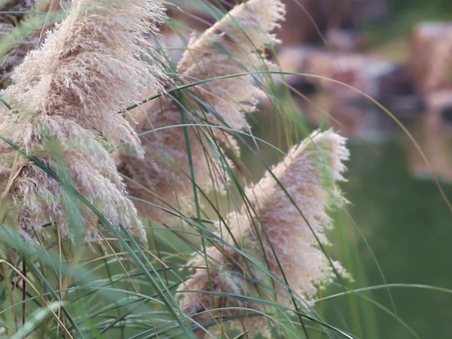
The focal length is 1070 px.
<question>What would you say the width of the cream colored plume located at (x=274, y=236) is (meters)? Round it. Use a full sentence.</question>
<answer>From the image, the width of the cream colored plume located at (x=274, y=236) is estimated at 0.24 m.</answer>
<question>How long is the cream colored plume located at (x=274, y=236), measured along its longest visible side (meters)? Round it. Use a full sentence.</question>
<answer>The estimated length of the cream colored plume located at (x=274, y=236) is 0.46 m.</answer>
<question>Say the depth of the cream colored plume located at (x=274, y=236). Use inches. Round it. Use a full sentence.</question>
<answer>In camera coordinates, the cream colored plume located at (x=274, y=236) has a depth of 85 in.</answer>
